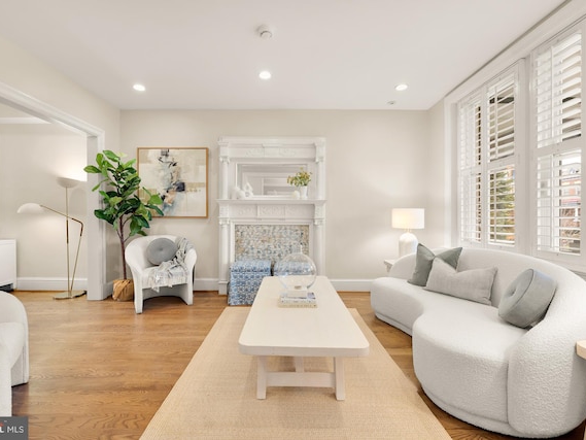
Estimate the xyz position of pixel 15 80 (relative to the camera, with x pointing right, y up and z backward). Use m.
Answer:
(-2.57, 1.29, -2.66)

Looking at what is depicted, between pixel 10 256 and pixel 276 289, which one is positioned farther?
pixel 10 256

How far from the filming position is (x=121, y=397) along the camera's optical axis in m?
1.80

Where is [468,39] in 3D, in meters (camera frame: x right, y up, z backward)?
(1.56, 1.61, -2.66)

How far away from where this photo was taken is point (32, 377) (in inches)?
79.1

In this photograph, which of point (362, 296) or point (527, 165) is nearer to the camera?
point (527, 165)

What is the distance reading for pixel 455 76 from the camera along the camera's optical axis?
3356mm

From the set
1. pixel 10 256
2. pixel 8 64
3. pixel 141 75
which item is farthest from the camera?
pixel 10 256

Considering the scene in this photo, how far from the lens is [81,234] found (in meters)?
4.22

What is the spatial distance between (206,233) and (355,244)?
223 centimetres

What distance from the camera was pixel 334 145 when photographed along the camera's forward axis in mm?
4352

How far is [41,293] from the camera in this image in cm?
415

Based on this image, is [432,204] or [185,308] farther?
[432,204]

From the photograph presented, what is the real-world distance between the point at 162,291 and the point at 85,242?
1.42 meters

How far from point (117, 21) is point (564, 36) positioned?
11.5ft

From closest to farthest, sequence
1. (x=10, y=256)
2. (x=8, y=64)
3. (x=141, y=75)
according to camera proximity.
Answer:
(x=8, y=64) → (x=141, y=75) → (x=10, y=256)

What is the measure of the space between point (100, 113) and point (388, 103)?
12.8ft

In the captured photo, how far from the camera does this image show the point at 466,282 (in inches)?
99.7

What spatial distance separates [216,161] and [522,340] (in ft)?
12.9

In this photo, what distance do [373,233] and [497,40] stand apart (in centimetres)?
256

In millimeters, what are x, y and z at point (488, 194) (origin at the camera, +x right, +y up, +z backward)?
(2092, 277, -3194)

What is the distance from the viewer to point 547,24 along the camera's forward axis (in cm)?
234

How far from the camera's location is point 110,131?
13.4ft
